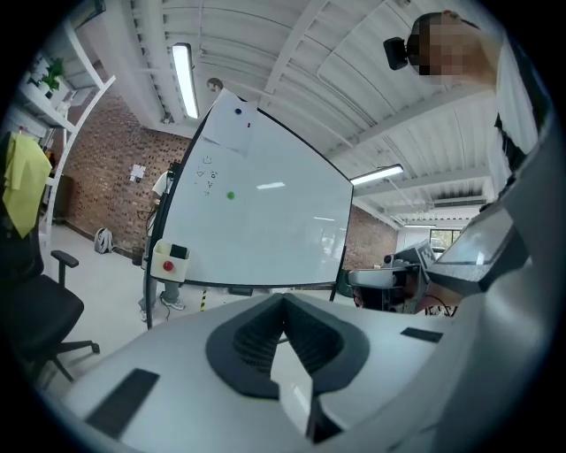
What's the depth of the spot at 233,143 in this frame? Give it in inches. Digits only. 20.4
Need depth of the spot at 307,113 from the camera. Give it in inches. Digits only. 59.9
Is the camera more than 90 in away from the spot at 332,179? no
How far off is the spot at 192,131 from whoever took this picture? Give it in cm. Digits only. 212.1
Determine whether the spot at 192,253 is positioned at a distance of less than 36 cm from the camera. no
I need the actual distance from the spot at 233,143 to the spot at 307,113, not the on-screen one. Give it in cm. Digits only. 164.2
